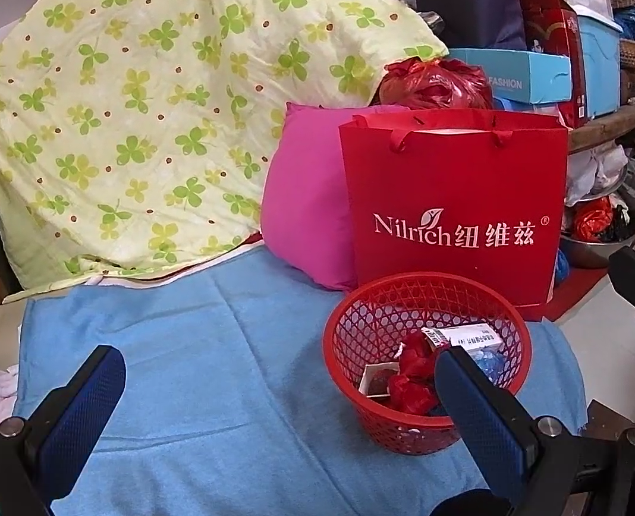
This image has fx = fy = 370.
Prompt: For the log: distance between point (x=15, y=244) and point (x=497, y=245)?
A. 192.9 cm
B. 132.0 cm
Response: B.

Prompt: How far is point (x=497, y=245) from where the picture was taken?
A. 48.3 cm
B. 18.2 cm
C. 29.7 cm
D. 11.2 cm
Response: A.

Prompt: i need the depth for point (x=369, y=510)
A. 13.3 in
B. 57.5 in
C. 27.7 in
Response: A.

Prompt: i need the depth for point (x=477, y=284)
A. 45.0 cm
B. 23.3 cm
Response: A.

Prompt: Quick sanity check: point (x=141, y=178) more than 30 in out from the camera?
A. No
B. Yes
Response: B.

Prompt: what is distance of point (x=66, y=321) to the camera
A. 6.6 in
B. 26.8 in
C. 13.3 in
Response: B.

